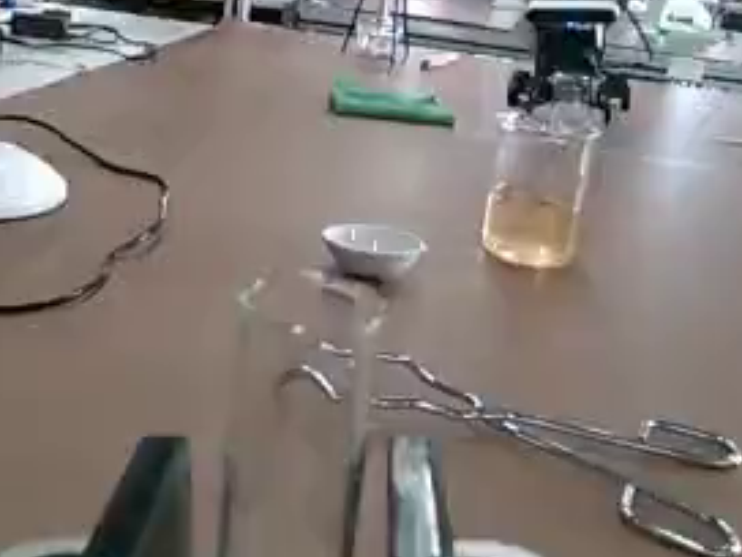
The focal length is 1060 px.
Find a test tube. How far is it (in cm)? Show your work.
Position in the image: (298, 402)
Edge pixels: (218, 523), (354, 538)
Size in pixels = sqrt((354 - 218)^2 + (538 - 523)^2) = 137 px
Real size ≈ 1.8 cm
Depth = focal length * real size / size in pixels = 1060 * 1.8 / 137 = 13.9 cm
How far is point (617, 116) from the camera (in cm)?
148.0
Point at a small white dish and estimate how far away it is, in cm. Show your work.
Position in the image: (372, 252)
Edge pixels: (326, 244), (415, 259)
Size in pixels = sqrt((415 - 326)^2 + (259 - 244)^2) = 90 px
Real size ≈ 5.7 cm
Depth = focal length * real size / size in pixels = 1060 * 5.7 / 90 = 67.1 cm
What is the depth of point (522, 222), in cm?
76.1
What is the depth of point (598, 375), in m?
0.578
